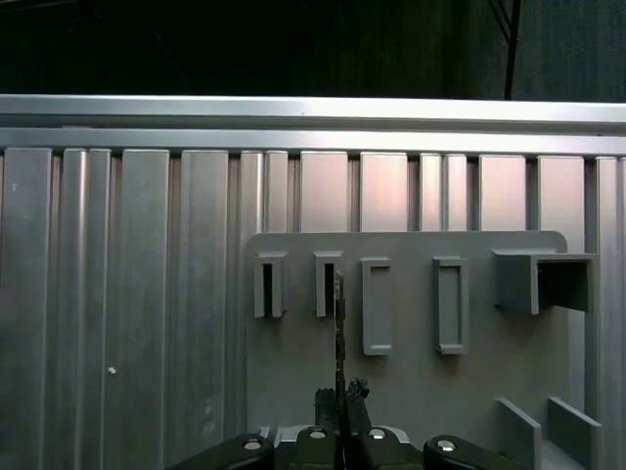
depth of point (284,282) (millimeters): 239
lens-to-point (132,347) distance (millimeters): 252
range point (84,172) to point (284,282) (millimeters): 153
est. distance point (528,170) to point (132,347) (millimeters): 288
